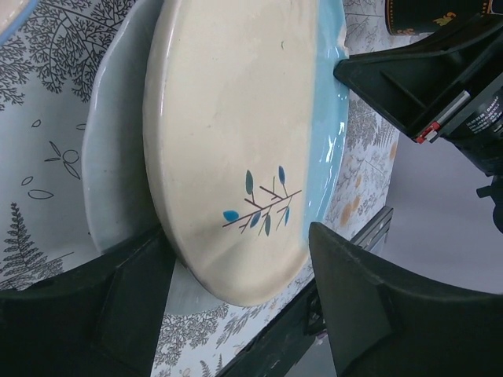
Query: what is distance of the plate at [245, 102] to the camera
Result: around 5.8 inches
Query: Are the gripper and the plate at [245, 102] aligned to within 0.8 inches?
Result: no
